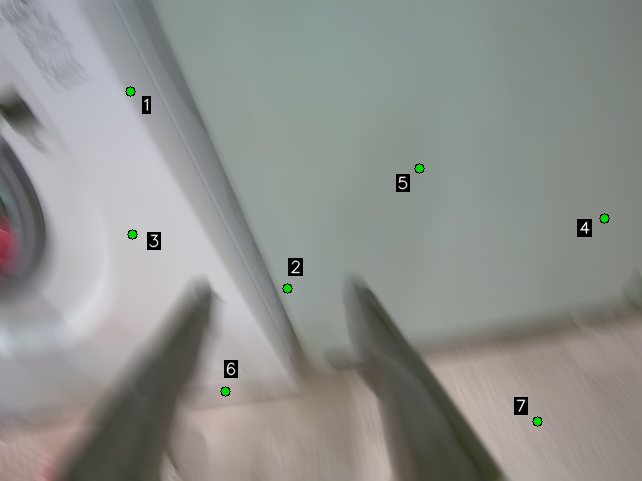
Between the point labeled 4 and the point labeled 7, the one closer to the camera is the point labeled 4.
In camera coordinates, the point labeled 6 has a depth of fifty centimetres.
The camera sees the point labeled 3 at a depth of twenty-eight centimetres.
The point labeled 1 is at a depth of twenty-one centimetres.
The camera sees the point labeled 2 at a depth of thirty-six centimetres.
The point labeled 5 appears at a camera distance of twenty-eight centimetres.
